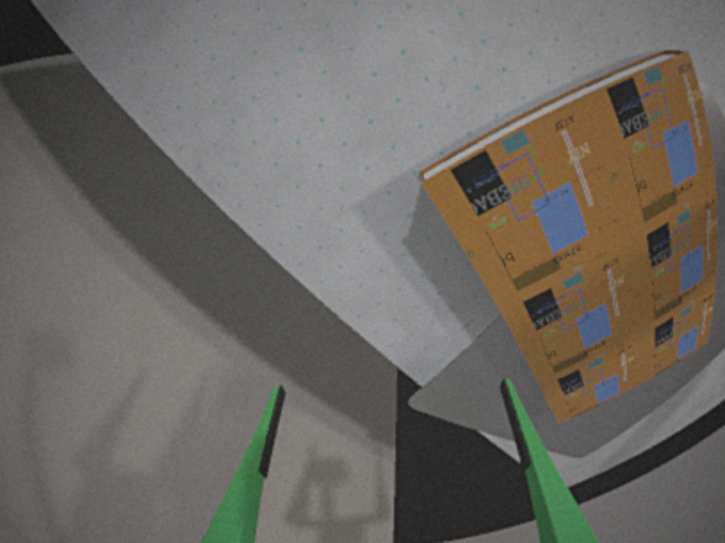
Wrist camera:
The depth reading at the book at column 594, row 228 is 13.1 centimetres.
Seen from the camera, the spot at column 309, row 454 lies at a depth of 50.9 centimetres.
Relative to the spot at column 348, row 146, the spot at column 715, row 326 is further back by 2.3 centimetres.
